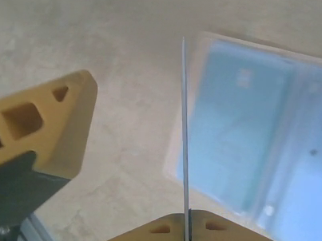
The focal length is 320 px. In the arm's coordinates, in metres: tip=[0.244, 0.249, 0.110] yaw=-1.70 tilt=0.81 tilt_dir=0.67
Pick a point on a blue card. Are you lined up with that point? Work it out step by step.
Blue card: pixel (240, 124)
Going straight down, the gripper lands at: (296, 185)
Gap right in the picture ≈ -0.033 m
Gap up in the picture ≈ 0.034 m
Picture right, in the arm's axes = (cos(yaw), sin(yaw)) = (cos(-1.70), sin(-1.70)) = (-0.129, -0.992)
Picture up, in the arm's axes = (-sin(yaw), cos(yaw)) = (0.992, -0.129)
Move = gap right × picture right + gap up × picture up = -0.033 × (-0.129, -0.992) + 0.034 × (0.992, -0.129) = (0.038, 0.028) m
New position = tip + move = (0.244, 0.249) + (0.038, 0.028) = (0.282, 0.277) m
Distance to move = √(0.038² + 0.028²) = 0.047 m
Lined up (within 0.02 m)? 0.047 ≥ 0.02, so no
